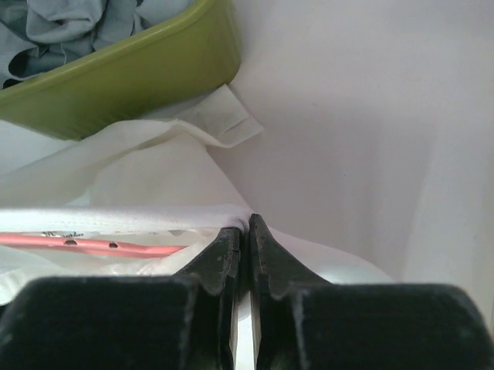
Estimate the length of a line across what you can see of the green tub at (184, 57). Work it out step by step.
Physical span ≈ 30.7 cm
Opposite edges: (26, 126), (237, 29)
Span in pixels = √((237 - 26)² + (126 - 29)²) = 232 px
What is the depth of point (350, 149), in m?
0.398
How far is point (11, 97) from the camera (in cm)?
32.3
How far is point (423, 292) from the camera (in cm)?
3.4
